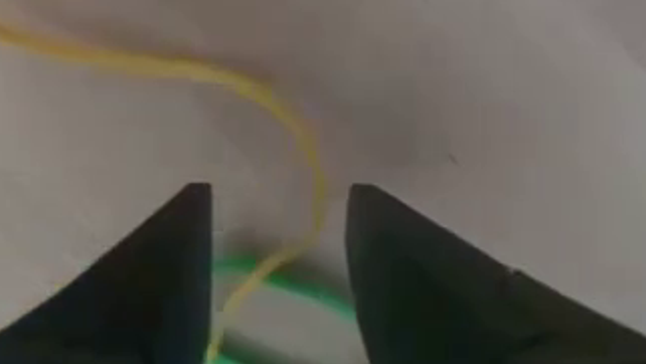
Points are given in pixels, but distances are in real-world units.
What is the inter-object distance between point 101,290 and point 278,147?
56 mm

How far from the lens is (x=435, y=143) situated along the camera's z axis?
0.393 feet

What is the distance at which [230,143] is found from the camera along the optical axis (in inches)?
4.62

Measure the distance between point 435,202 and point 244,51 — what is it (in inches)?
1.72

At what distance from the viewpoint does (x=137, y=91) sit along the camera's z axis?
0.113 meters

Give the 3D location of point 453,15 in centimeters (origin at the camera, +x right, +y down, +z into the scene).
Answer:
(2.2, -2.8, 11.2)

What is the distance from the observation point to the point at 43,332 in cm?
5.8

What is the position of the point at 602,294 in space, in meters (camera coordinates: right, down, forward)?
(0.050, 0.020, 0.131)

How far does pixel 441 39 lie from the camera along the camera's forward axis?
0.114m

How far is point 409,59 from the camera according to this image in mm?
114

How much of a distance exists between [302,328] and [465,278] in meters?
0.060

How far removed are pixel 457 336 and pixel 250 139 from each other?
56 mm

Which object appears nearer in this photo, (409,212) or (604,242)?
(409,212)

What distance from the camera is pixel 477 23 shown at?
4.45 inches

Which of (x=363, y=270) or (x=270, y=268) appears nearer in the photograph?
(x=363, y=270)

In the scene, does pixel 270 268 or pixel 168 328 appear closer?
pixel 168 328

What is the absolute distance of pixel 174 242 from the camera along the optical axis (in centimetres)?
8.0

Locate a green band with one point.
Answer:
[282, 292]
